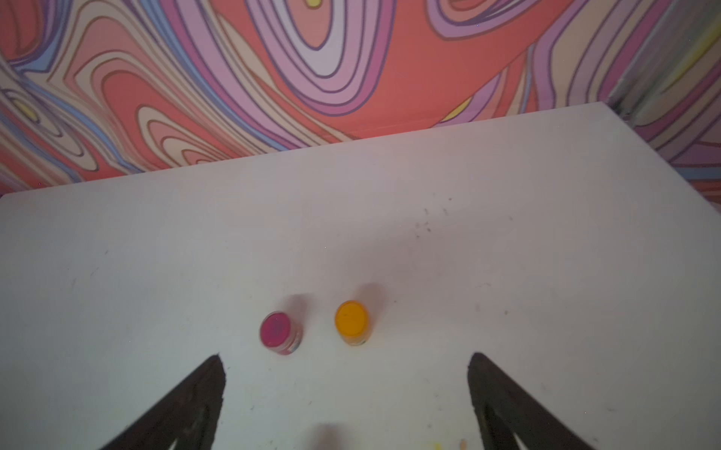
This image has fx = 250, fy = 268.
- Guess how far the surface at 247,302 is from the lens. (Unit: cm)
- It's 29.8 centimetres away.
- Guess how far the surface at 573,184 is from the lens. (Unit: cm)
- It's 31.6 centimetres away.
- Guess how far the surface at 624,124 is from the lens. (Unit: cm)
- It's 35.5 centimetres away.
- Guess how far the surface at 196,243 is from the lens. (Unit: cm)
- It's 35.9 centimetres away.
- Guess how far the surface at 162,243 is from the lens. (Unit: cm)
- It's 36.9 centimetres away.
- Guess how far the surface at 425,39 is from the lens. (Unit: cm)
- It's 33.5 centimetres away.
